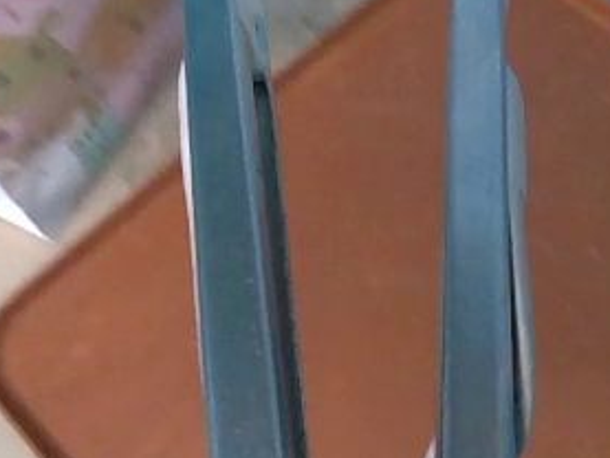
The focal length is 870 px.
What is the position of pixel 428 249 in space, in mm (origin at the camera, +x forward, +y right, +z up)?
(433, 63, -11)

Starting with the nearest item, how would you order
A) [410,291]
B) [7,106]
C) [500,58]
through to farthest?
[500,58] → [7,106] → [410,291]

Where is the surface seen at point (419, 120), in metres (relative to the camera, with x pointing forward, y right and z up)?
(0.465, 0.062, 0.058)

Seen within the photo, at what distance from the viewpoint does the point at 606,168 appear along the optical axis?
44.2 centimetres

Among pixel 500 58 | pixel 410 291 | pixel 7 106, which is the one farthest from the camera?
pixel 410 291

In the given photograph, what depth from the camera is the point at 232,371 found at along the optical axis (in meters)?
0.084

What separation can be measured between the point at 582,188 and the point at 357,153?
0.389 feet

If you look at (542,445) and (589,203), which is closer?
(542,445)

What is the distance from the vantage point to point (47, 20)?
37.5 centimetres

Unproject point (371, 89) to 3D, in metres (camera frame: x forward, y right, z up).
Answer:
(0.477, 0.037, 0.077)

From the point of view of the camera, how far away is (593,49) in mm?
473

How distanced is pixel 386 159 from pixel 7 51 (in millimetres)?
193

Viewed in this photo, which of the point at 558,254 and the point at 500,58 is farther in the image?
the point at 558,254

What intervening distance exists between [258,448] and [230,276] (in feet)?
0.058

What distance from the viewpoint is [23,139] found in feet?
1.333

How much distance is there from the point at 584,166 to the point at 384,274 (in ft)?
0.395

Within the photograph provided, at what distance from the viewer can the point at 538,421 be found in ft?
1.284

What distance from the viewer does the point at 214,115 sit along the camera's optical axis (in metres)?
0.097

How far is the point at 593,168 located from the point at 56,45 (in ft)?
0.885

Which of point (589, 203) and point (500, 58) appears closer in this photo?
point (500, 58)

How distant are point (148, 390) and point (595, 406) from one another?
212 millimetres

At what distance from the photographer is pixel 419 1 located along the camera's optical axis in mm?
499

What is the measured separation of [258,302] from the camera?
8.6cm
